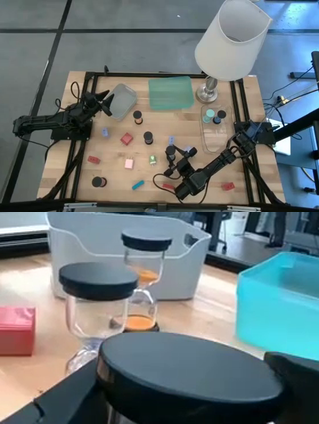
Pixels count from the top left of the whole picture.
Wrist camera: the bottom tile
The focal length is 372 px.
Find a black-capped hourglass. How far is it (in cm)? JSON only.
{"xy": [185, 412], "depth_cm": 7.2}
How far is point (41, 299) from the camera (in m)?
0.424
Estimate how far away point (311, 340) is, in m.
0.327
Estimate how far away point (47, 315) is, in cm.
38.7
